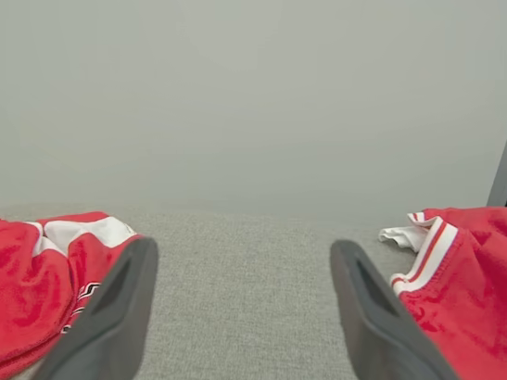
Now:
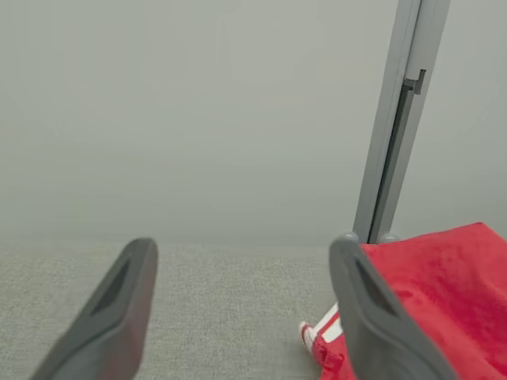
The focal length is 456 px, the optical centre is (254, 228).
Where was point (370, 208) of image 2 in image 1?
[501, 197]
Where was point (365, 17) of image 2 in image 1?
out of view
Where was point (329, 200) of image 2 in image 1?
[457, 187]
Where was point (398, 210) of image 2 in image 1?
out of view
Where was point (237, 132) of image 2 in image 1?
[368, 113]
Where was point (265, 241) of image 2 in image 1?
[385, 225]
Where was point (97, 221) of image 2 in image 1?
[224, 196]
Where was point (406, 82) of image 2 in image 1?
out of view
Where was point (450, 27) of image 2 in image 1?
out of view
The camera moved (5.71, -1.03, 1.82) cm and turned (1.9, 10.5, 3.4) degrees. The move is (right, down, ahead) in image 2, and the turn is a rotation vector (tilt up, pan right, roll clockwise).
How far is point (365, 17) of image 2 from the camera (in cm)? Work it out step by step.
In image 1: out of view, so can't triangulate
Depth ~ 59.8 cm
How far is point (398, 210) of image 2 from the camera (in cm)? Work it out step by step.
In image 1: out of view, so can't triangulate
Depth ~ 73.4 cm
